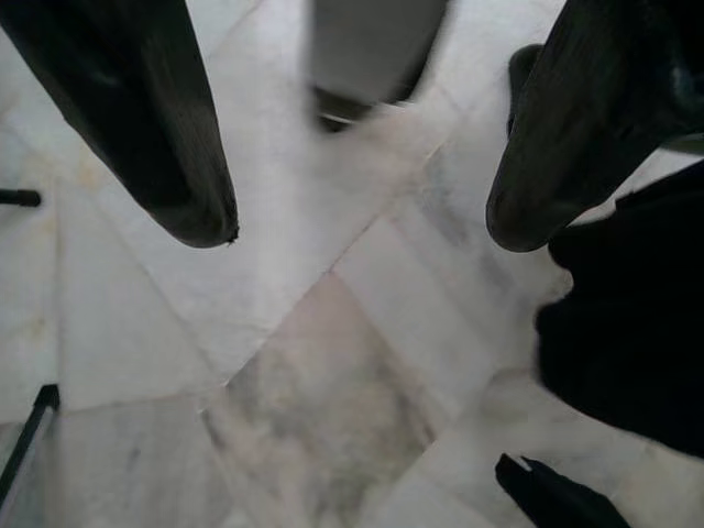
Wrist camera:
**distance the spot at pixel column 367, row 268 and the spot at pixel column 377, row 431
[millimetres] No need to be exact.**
Estimated: 248 millimetres.

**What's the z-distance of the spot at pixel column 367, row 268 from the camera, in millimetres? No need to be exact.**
Estimated at 632 millimetres.

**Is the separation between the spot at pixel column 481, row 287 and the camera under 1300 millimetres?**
Yes.

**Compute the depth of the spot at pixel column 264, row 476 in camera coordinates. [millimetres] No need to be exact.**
Somewhere near 660 millimetres.

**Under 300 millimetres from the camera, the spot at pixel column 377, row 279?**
No.

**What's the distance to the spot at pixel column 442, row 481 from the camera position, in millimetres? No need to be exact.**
I'd estimate 683 millimetres.

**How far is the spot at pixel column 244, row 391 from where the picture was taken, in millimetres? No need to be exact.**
Depth: 641 millimetres.

